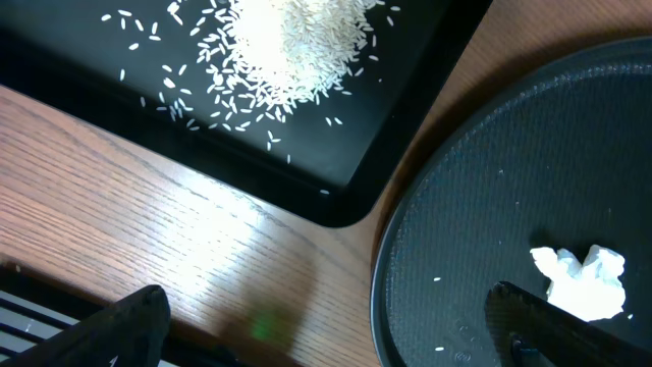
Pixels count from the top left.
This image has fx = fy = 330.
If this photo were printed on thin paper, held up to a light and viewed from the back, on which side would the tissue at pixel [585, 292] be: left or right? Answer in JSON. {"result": "left"}
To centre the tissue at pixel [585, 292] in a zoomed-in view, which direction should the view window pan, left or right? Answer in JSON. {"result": "right"}
